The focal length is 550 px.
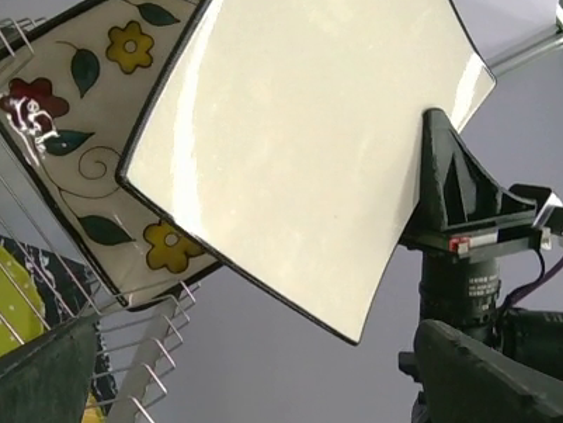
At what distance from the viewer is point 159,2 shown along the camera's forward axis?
1.314 feet

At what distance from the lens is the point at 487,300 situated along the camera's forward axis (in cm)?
40.3

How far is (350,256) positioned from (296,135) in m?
0.09

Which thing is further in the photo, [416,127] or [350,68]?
[416,127]

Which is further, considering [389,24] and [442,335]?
[389,24]

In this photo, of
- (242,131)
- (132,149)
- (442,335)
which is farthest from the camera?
(242,131)

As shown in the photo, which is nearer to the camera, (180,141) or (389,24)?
(180,141)

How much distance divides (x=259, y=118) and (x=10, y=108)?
0.698 feet

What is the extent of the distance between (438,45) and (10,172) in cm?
60.7

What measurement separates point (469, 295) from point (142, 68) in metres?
0.29

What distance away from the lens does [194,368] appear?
0.95 metres

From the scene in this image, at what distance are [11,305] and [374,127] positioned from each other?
635 mm

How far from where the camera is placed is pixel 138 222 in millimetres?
425

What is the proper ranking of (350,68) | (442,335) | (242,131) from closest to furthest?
(442,335), (242,131), (350,68)

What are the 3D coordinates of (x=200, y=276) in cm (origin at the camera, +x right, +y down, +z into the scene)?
(-6.6, 5.3, 44.0)

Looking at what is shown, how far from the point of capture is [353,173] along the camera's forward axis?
328 millimetres

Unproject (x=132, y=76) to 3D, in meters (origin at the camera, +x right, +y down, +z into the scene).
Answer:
(-0.109, -0.098, 0.407)

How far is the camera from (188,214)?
25.1 cm

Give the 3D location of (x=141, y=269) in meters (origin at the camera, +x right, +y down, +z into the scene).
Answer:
(-0.112, 0.046, 0.429)

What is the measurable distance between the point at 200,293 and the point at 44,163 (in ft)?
2.05

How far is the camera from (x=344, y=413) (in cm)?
85.3

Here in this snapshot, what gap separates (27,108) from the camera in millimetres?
388

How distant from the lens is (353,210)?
33.3 centimetres
